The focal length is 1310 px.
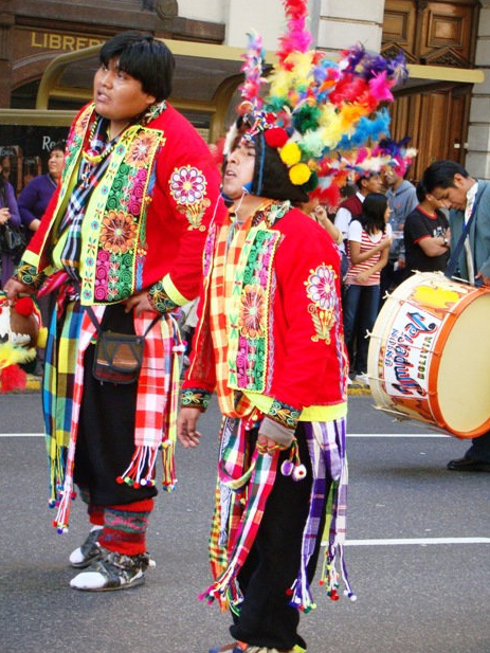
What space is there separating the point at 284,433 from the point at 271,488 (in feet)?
0.71

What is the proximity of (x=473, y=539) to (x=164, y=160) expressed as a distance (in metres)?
2.47

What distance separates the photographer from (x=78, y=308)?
4943mm

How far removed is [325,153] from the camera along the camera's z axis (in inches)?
155

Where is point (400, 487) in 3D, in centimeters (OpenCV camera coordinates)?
(85, 88, 712)

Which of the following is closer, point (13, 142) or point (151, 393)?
point (151, 393)

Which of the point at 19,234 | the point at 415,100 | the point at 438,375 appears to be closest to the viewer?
the point at 438,375

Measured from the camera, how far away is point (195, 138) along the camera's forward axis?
16.1ft

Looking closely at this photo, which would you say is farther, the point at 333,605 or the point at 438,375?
the point at 438,375

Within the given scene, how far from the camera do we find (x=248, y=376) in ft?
13.0

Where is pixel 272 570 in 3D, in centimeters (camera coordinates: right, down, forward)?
(8, 74, 398)

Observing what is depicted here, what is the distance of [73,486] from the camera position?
4.96m

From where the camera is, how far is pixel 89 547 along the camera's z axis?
17.1 feet

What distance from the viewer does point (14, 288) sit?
5.06 meters

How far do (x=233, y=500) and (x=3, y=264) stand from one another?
608 centimetres

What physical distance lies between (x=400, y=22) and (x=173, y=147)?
1351cm

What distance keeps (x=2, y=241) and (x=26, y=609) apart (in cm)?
537

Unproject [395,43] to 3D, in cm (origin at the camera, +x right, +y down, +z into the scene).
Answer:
(202, -379, 1752)

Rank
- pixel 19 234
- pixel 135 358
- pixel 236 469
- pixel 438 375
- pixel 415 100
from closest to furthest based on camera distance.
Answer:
pixel 236 469 → pixel 135 358 → pixel 438 375 → pixel 19 234 → pixel 415 100

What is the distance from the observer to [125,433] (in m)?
4.92

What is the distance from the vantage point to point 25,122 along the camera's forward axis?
34.5 ft

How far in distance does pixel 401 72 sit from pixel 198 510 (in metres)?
2.90

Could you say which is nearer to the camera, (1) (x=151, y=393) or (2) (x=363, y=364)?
(1) (x=151, y=393)
